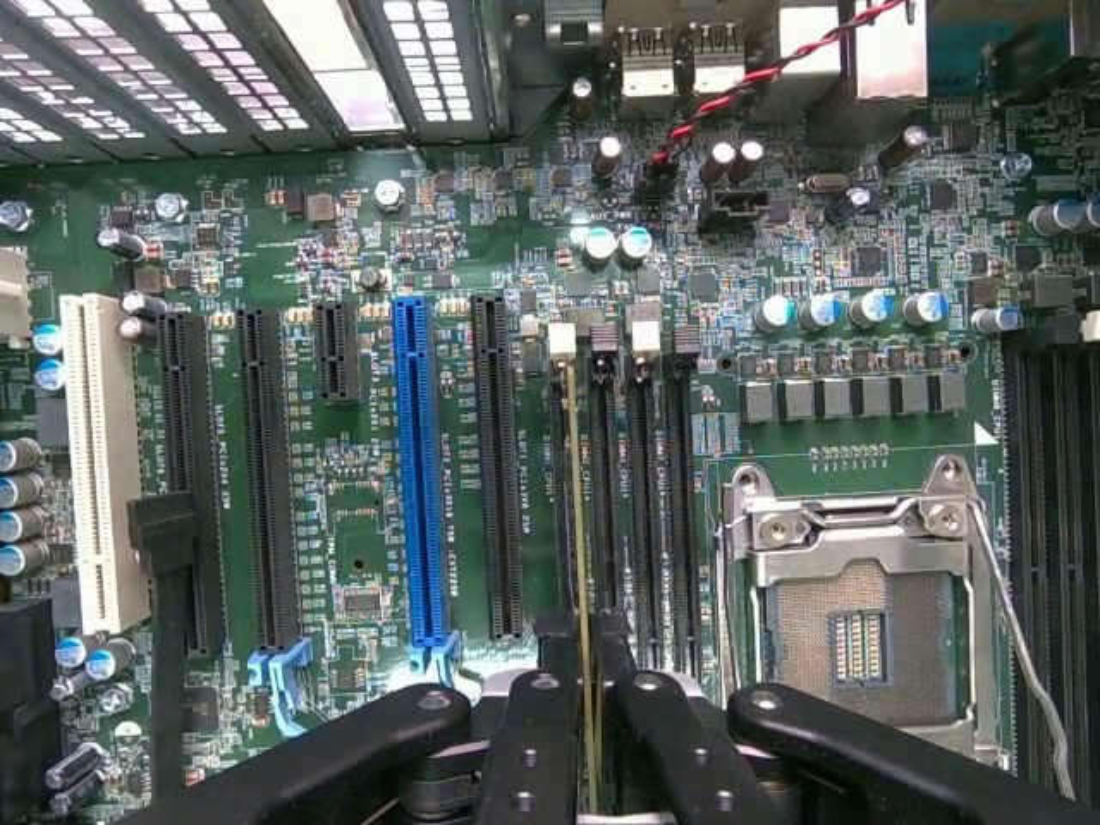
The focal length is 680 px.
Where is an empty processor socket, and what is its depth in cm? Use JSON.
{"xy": [860, 647], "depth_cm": 18.4}
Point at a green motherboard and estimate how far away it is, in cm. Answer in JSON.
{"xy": [430, 239], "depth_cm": 18.2}
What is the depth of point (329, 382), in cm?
17.4
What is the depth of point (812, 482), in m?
0.18
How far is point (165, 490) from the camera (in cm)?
18.4
